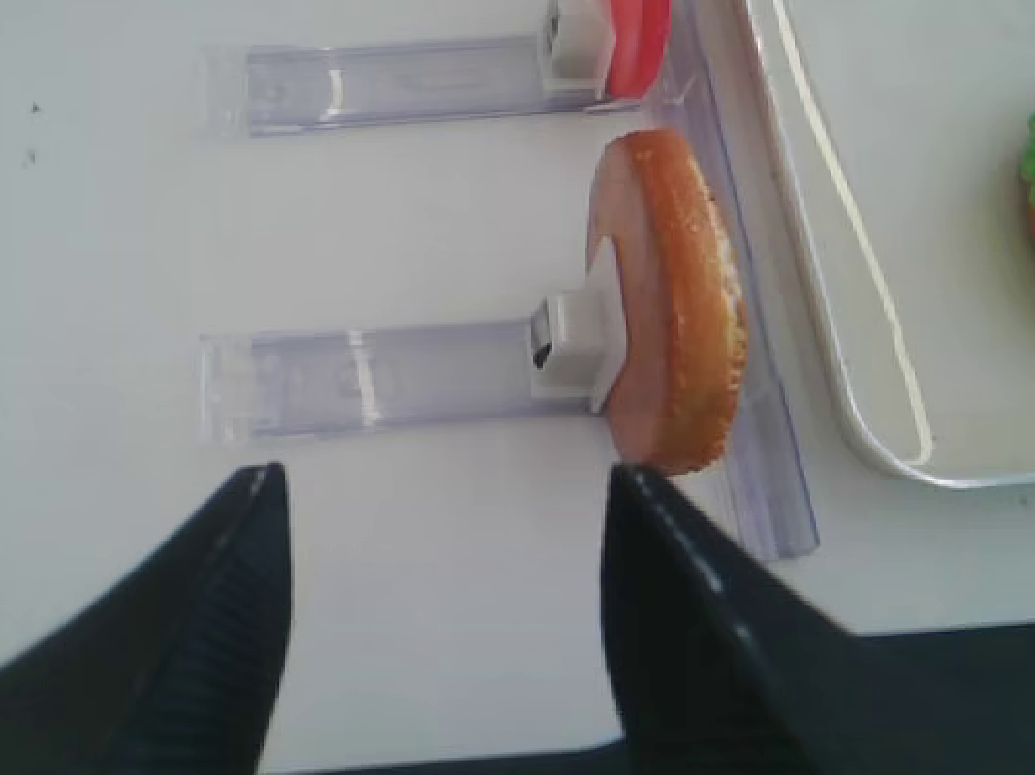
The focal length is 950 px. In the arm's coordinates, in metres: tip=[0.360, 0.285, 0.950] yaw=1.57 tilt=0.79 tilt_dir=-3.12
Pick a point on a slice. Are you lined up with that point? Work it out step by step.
Slice: at (652, 200)
Spot straight below the gripper: (456, 614)
Error right in the image ≈ 0.050 m
Error up in the image ≈ 0.087 m
Image right, in the arm's axes = (cos(yaw), sin(yaw)) = (cos(1.57), sin(1.57)) = (0.001, 1.000)
Image up, in the arm's axes = (-sin(yaw), cos(yaw)) = (-1.000, 0.001)
Move = error right × image right + error up × image up = 0.050 × (0.001, 1.000) + 0.087 × (-1.000, 0.001) = (-0.087, 0.050) m
Target = tip + move = (0.360, 0.285) + (-0.087, 0.050) = (0.273, 0.335) m
Length of the move = √((-0.087)² + 0.050²) = 0.100 m
Lined up (within 0.02 m)? 0.100 ≥ 0.02, so no
